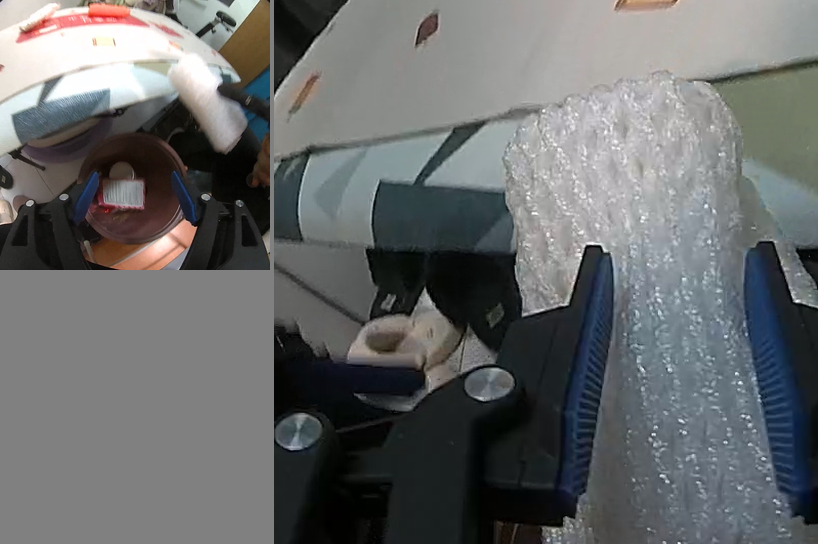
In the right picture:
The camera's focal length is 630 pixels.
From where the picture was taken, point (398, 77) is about 39.7 centimeters away.
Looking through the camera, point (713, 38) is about 22.5 centimeters away.
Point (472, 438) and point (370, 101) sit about 37.1 centimeters from each other.
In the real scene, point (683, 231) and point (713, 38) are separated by 13.8 centimeters, point to point.
